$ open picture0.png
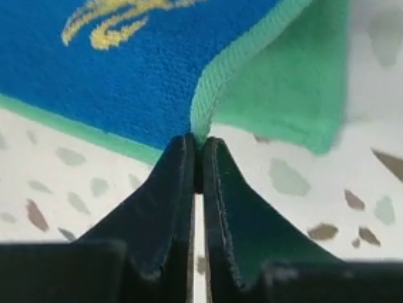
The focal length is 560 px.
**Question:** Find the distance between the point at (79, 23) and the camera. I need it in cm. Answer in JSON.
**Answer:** {"value_cm": 22.5}

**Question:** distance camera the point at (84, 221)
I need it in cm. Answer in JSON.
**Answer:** {"value_cm": 30.3}

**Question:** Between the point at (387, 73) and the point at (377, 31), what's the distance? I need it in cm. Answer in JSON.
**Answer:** {"value_cm": 1.6}

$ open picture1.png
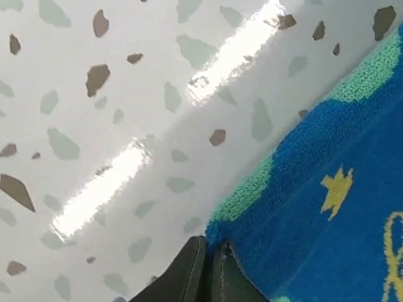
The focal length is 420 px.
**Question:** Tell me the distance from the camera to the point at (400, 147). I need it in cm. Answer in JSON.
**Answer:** {"value_cm": 22.5}

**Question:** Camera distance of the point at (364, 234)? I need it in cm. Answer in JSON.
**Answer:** {"value_cm": 23.0}

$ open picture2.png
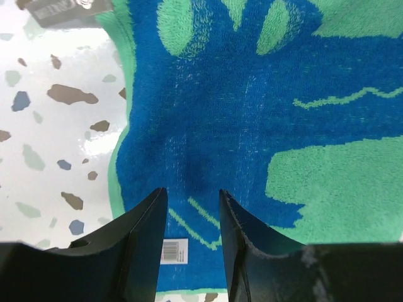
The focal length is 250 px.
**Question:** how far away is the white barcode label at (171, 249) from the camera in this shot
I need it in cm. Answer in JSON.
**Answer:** {"value_cm": 21.0}

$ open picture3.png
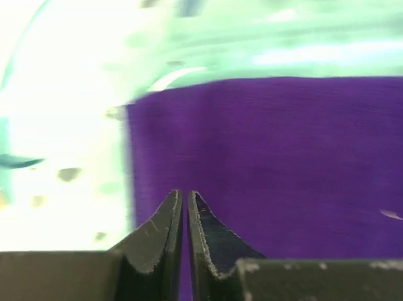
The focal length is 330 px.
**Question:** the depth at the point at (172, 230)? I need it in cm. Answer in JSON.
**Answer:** {"value_cm": 9.6}

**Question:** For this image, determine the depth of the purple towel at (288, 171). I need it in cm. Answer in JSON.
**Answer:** {"value_cm": 19.4}

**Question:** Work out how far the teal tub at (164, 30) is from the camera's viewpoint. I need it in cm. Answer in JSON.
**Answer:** {"value_cm": 19.4}

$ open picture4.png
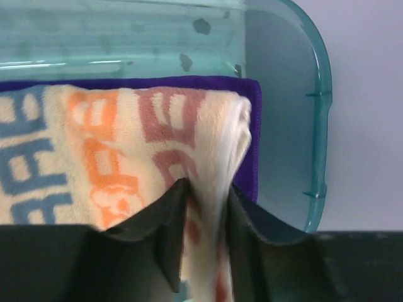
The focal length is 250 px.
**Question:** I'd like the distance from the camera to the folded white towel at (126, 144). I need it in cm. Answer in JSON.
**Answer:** {"value_cm": 14.4}

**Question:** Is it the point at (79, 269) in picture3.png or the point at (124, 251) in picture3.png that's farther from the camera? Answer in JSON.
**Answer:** {"value": "point at (124, 251) in picture3.png"}

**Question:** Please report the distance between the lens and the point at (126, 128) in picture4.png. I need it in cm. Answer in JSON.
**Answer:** {"value_cm": 14.0}

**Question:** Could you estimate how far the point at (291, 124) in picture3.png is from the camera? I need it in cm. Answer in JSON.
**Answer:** {"value_cm": 18.9}

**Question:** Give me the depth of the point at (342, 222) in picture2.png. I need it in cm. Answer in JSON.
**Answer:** {"value_cm": 21.0}

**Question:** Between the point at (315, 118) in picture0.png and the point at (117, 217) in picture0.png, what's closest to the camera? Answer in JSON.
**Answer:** {"value": "point at (117, 217) in picture0.png"}

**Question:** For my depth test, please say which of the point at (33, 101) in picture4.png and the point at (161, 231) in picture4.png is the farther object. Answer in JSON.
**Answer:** {"value": "point at (33, 101) in picture4.png"}

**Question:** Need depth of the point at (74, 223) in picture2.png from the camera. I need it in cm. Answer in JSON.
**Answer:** {"value_cm": 19.7}

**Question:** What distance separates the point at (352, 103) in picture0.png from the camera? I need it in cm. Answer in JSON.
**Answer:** {"value_cm": 20.5}

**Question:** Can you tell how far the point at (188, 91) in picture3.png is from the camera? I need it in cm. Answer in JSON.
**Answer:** {"value_cm": 19.5}

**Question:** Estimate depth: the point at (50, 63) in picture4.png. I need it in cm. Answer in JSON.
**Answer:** {"value_cm": 19.2}

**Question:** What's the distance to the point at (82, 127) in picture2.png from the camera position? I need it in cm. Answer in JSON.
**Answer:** {"value_cm": 16.6}

